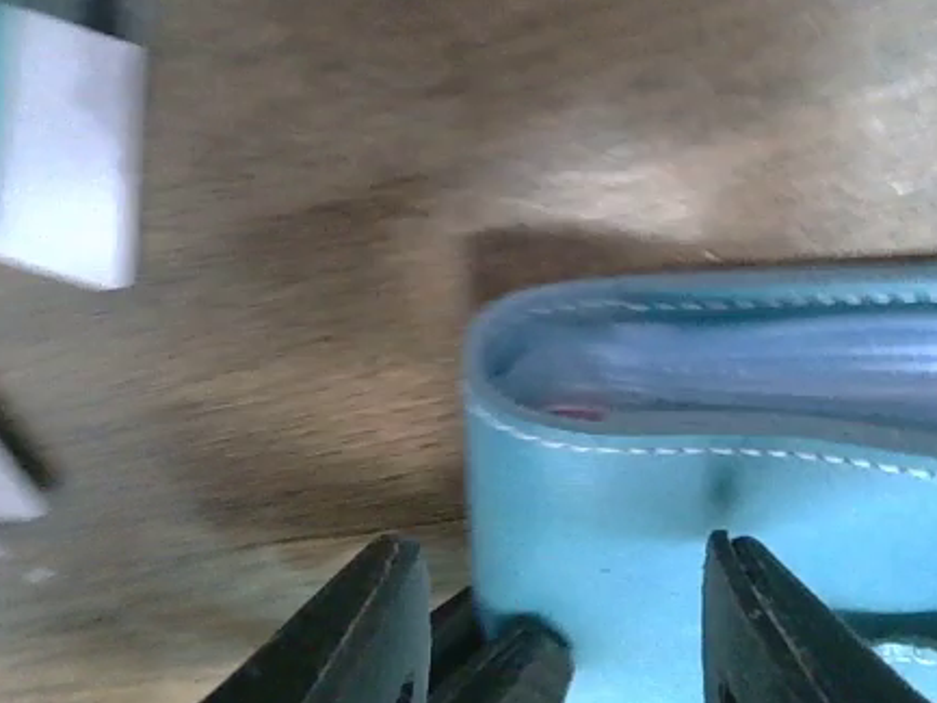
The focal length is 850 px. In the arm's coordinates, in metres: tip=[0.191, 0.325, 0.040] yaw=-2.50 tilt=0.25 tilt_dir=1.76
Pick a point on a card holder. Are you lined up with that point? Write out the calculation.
Card holder: pixel (797, 479)
Spot straight below the gripper: (577, 513)
Error right in the picture ≈ 0.025 m
Error up in the picture ≈ 0.010 m
Picture right, in the arm's axes = (cos(yaw), sin(yaw)) = (cos(-2.50), sin(-2.50)) = (-0.801, -0.598)
Picture up, in the arm's axes = (-sin(yaw), cos(yaw)) = (0.598, -0.801)
Move = error right · picture right + error up · picture up = 0.025 · (-0.801, -0.598) + 0.010 · (0.598, -0.801) = (-0.014, -0.023) m
Target = tip + move = (0.191, 0.325) + (-0.014, -0.023) = (0.177, 0.302) m
Length of the move = √((-0.014)² + (-0.023)²) = 0.027 m
Lined up (within 0.02 m)? 0.027 ≥ 0.02, so no
